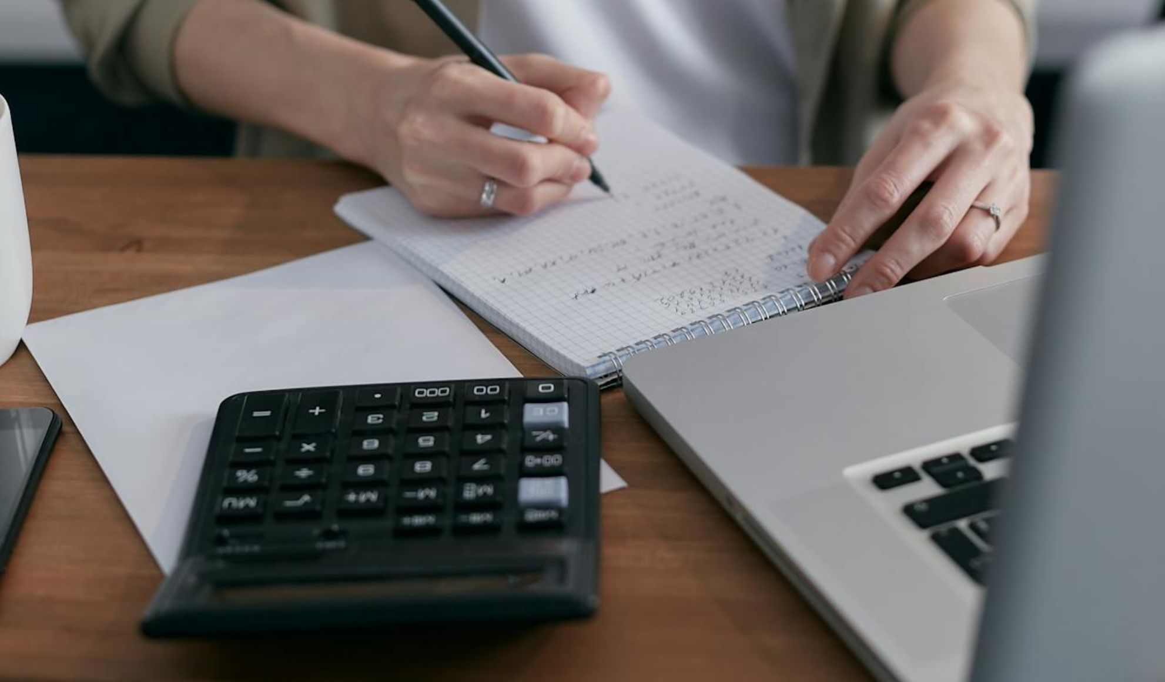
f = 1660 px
Input: Can you tell if the laptop key seen at (954, 504) is closer to the camera than the white paper sheet? Return a boolean.
Output: True
Input: Depth estimate for the calculator display screen, please.
Output: 0.527 metres or so.
Input: How far off is the black calculator from whoever took this picture?
Output: Approximately 0.561 metres.
Input: Camera-to-point (1129, 555) range?
Output: Estimated at 0.419 metres.
Input: how far away is point (234, 490) from the camera in this shot
Output: It's roughly 0.574 metres from the lens.
Input: Which is closer to the camera if you compare the spiral notebook and point (1106, 227)?
Output: It's point (1106, 227).
